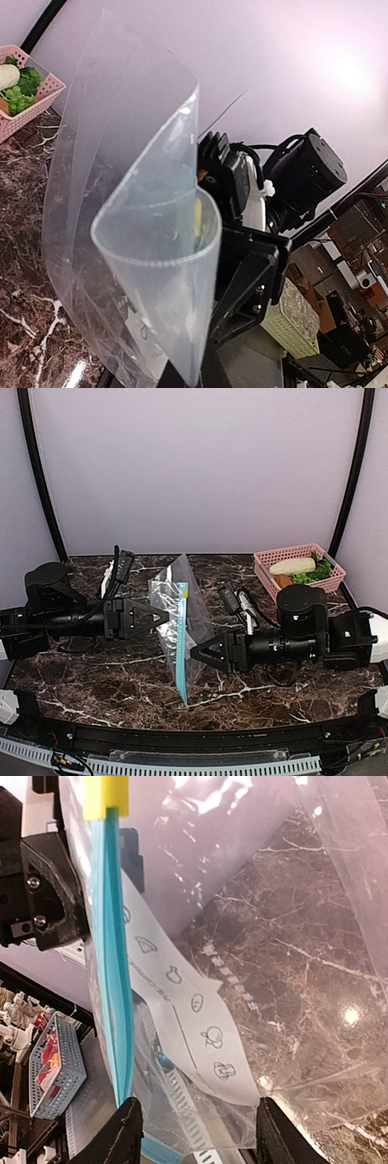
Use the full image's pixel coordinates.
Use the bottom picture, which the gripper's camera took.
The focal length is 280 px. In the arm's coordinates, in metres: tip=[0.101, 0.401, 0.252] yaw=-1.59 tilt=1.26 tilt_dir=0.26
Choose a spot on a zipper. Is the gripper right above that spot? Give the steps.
Zipper: pixel (114, 977)
Where the gripper would land: (346, 1131)
Gap right in the image ≈ 0.005 m (measured parallel to the ground, though from here the point appears left of the landing spot)
Gap up in the image ≈ 0.032 m
Image right, in the arm's axes = (cos(yaw), sin(yaw)) = (cos(-1.59), sin(-1.59)) = (-0.019, -1.000)
Image up, in the arm's axes = (-sin(yaw), cos(yaw)) = (1.000, -0.019)
Move = gap right × image right + gap up × image up = 0.005 × (-0.019, -1.000) + 0.032 × (1.000, -0.019) = (0.032, -0.006) m
New position = tip + move = (0.101, 0.401) + (0.032, -0.006) = (0.133, 0.395) m
Length of the move = √(0.032² + (-0.006)²) = 0.033 m
Lined up (within 0.02 m)? 0.033 ≥ 0.02, so no
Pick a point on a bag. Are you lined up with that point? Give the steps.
Bag: pixel (270, 938)
Where the gripper would land: (346, 1131)
Gap right in the image ≈ -0.042 m
Gap up in the image ≈ 0.322 m
Image right, in the arm's axes = (cos(yaw), sin(yaw)) = (cos(-1.59), sin(-1.59)) = (-0.019, -1.000)
Image up, in the arm's axes = (-sin(yaw), cos(yaw)) = (1.000, -0.019)
Move = gap right × image right + gap up × image up = -0.042 × (-0.019, -1.000) + 0.322 × (1.000, -0.019) = (0.323, 0.036) m
New position = tip + move = (0.101, 0.401) + (0.323, 0.036) = (0.424, 0.437) m
Length of the move = √(0.323² + 0.036²) = 0.325 m
Lined up (within 0.02 m)? 0.325 ≥ 0.02, so no
